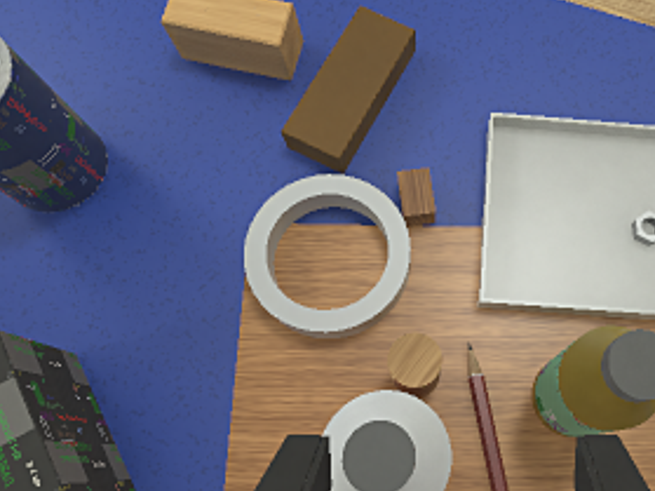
Tell me the depth offset from the cylinder located at (414,365) to the block located at (416,196). A rough figure will do.
roughly 0.08 m
Tell me how far into the scene the bottle located at (386,459) sits, measured from the camera. A rough figure will do.
roughly 0.28 m
Find the distance between the surface at (73,163) and the camera. A rough figure will do.
roughly 0.46 m
In terms of depth, which comes first from the camera: the surface at (36,48) or the surface at (31,475)?
the surface at (31,475)
